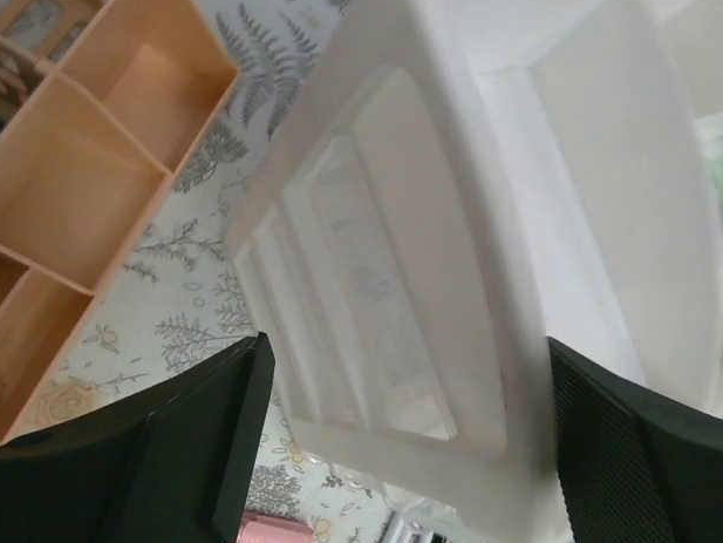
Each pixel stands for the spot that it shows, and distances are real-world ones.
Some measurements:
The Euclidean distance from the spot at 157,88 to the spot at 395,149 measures 26 centimeters.
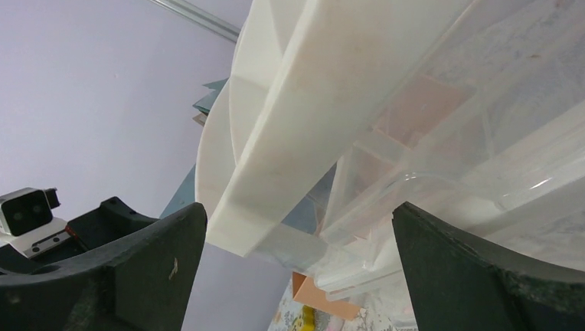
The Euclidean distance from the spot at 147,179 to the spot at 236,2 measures 47 centimeters.
